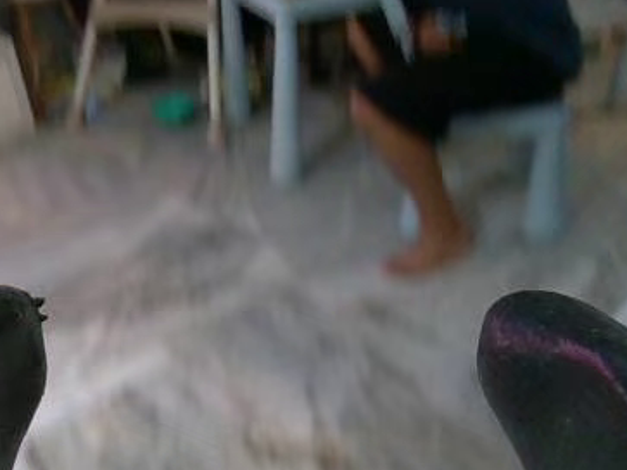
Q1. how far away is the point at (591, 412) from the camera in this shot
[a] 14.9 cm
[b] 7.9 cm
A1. b

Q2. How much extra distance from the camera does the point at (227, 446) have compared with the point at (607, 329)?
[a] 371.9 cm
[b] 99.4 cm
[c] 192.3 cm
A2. b

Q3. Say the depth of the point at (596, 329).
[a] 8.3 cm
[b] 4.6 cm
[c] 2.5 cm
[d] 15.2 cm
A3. a

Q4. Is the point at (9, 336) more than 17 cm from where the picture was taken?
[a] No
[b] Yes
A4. a

